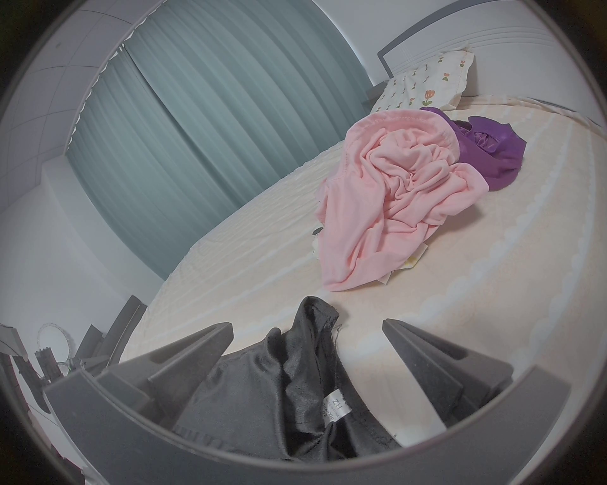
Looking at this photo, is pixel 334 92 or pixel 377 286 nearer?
pixel 377 286

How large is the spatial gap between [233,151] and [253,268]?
1305mm

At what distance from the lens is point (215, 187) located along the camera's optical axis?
4.455ft

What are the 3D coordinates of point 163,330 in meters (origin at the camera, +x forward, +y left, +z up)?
(0.367, 0.427, -0.266)

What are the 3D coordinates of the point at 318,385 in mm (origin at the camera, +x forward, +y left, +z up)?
(95, -11, -102)

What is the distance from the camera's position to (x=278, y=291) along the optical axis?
0.754ft

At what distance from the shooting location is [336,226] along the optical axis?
0.564 feet

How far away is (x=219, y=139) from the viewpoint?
114.1 centimetres

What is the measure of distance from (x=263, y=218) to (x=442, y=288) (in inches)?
20.65

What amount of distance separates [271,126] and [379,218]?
1.39m

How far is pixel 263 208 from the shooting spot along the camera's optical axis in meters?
0.69

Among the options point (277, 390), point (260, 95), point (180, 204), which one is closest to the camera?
point (277, 390)

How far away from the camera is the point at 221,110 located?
1017 mm

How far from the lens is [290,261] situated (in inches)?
10.62

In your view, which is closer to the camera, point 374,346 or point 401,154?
point 374,346

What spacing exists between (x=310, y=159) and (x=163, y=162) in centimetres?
138.8

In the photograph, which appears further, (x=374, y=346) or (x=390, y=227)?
(x=390, y=227)

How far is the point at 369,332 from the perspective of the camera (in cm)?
12.3

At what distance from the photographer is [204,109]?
985 millimetres

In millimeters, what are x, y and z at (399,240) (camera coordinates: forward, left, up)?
(137, -88, 2)

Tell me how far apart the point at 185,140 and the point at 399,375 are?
1.79 m

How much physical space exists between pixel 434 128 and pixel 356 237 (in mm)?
151

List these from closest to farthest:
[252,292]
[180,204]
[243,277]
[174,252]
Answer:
1. [252,292]
2. [243,277]
3. [180,204]
4. [174,252]
